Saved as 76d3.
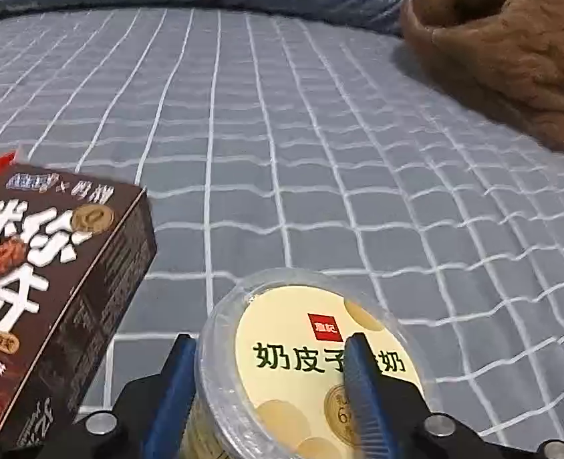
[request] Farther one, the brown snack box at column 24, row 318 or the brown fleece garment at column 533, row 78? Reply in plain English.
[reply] Comparing how far the brown snack box at column 24, row 318 and the brown fleece garment at column 533, row 78 are from the camera, the farther is the brown fleece garment.
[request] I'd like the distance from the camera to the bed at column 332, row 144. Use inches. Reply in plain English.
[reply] The camera sees the bed at column 332, row 144 at a depth of 13.7 inches.
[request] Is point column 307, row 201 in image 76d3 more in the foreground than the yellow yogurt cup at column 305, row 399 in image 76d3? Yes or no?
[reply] No
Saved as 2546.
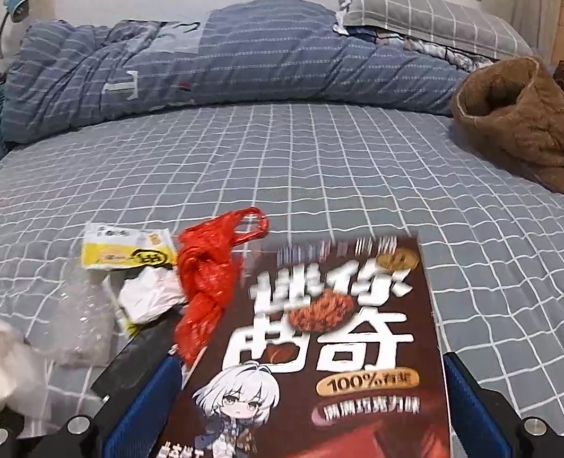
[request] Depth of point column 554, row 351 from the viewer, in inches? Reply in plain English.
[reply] Seen from the camera, point column 554, row 351 lies at a depth of 9.0 inches.
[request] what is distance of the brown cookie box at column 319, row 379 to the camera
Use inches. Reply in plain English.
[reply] The camera sees the brown cookie box at column 319, row 379 at a depth of 4.0 inches.
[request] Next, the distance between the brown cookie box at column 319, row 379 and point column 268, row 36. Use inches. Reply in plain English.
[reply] The distance from the brown cookie box at column 319, row 379 to point column 268, row 36 is 34.3 inches.
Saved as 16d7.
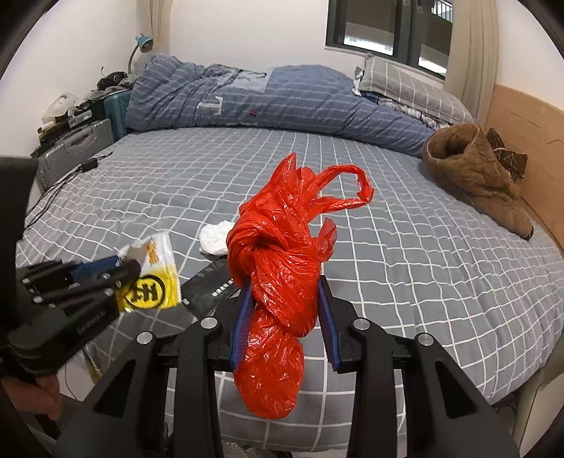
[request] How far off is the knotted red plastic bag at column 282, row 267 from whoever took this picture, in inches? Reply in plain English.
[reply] The knotted red plastic bag at column 282, row 267 is at a depth of 4.1 inches.
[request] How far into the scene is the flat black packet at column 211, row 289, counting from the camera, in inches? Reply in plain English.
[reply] The flat black packet at column 211, row 289 lies at roughly 9.9 inches from the camera.
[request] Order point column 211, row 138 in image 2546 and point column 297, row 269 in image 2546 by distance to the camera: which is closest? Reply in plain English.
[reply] Between point column 211, row 138 in image 2546 and point column 297, row 269 in image 2546, the one more in the foreground is point column 297, row 269 in image 2546.
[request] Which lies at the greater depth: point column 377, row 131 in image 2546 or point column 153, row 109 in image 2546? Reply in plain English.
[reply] Of point column 377, row 131 in image 2546 and point column 153, row 109 in image 2546, the one with the larger depth is point column 153, row 109 in image 2546.
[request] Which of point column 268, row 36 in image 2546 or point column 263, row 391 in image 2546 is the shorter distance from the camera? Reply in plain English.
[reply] Out of point column 268, row 36 in image 2546 and point column 263, row 391 in image 2546, closest to the camera is point column 263, row 391 in image 2546.
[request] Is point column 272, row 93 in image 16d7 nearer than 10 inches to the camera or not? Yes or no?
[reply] No
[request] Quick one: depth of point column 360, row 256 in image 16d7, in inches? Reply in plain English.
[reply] The z-distance from the camera to point column 360, row 256 in image 16d7 is 12.3 inches.
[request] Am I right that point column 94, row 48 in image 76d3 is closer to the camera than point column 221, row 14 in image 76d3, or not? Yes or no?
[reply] Yes
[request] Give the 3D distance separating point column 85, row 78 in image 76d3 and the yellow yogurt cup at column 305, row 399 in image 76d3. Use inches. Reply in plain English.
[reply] Measured point to point, point column 85, row 78 in image 76d3 and the yellow yogurt cup at column 305, row 399 in image 76d3 are 17.3 inches apart.
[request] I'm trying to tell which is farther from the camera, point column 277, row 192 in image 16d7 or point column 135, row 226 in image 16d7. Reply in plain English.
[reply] Looking at point column 277, row 192 in image 16d7 and point column 135, row 226 in image 16d7, the one further back is point column 135, row 226 in image 16d7.
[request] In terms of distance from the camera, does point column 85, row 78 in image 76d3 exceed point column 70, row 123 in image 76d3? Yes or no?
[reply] Yes
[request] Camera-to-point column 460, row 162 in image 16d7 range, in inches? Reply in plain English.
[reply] The camera sees point column 460, row 162 in image 16d7 at a depth of 18.8 inches.
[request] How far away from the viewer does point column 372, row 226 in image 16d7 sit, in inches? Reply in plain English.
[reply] Point column 372, row 226 in image 16d7 sits 14.6 inches from the camera.
